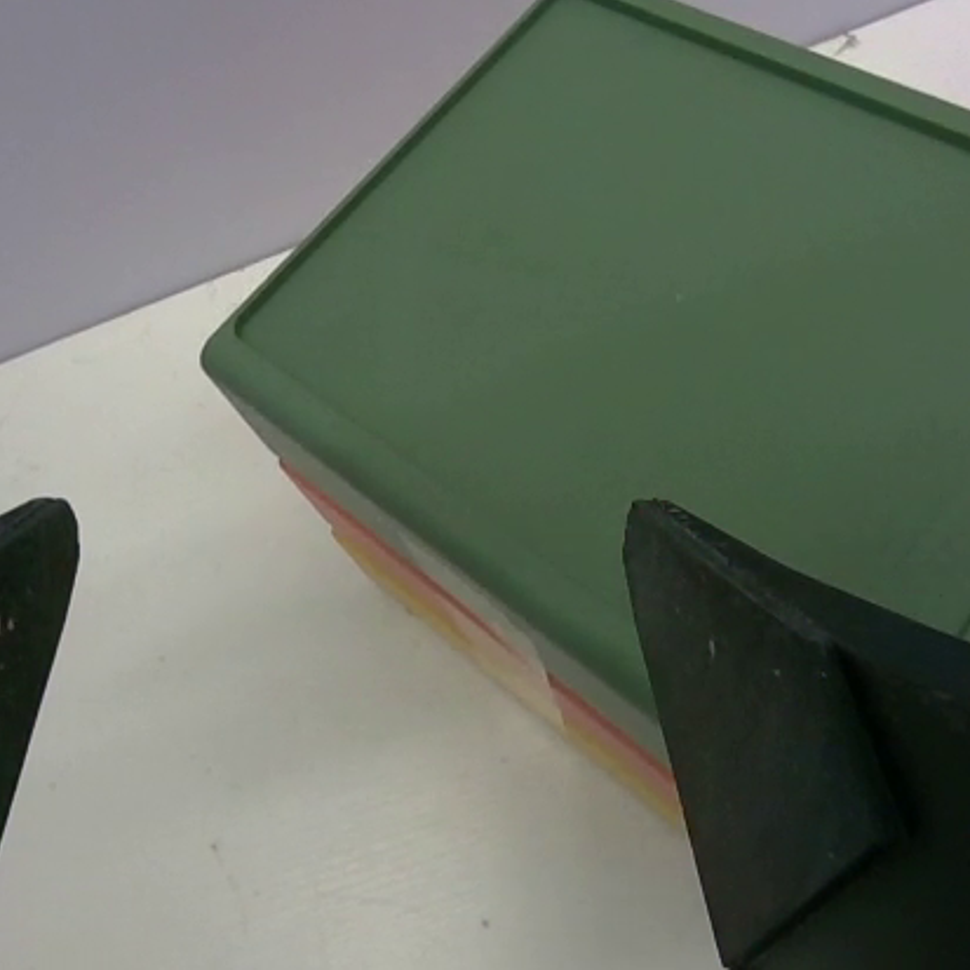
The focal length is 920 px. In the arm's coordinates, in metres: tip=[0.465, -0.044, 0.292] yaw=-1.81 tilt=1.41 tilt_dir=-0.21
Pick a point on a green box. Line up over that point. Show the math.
Green box: at (682, 259)
Spot straight below the gripper: (511, 784)
Gap right in the picture ≈ 0.073 m
Gap up in the picture ≈ 0.100 m
Picture right, in the arm's axes = (cos(yaw), sin(yaw)) = (cos(-1.81), sin(-1.81)) = (-0.237, -0.972)
Picture up, in the arm's axes = (-sin(yaw), cos(yaw)) = (0.972, -0.237)
Move = gap right · picture right + gap up · picture up = 0.073 · (-0.237, -0.972) + 0.100 · (0.972, -0.237) = (0.080, -0.095) m
Goal = tip + move = (0.465, -0.044) + (0.080, -0.095) = (0.545, -0.139) m
Distance to move = √(0.080² + (-0.095)²) = 0.124 m
Already lined up (within 0.02 m)? 0.124 ≥ 0.02, so no
